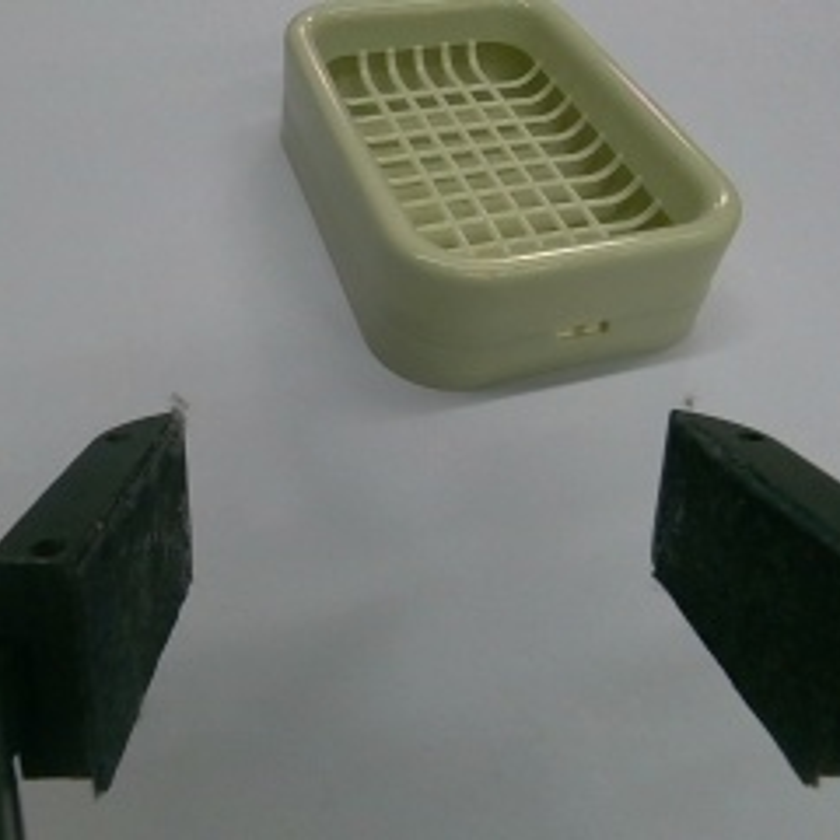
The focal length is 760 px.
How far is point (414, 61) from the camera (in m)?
0.228
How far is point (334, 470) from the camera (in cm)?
15.9
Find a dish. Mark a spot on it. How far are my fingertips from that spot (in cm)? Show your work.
Where the fingertips would meet: pixel (411, 470), depth: about 11.4 cm
Dish: pixel (505, 183), depth: about 20.1 cm
Forward = object depth - fingertip depth = 20.1 - 11.4 = 8.7 cm
Right of the fingertips: about 3.2 cm
Down from the fingertips: about -7.0 cm
Total distance = sqrt(forward^2 + right^2 + down^2) = sqrt(8.7^2 + 3.2^2 + (-7.0)^2) = 11.6 cm
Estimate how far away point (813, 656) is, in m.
0.072
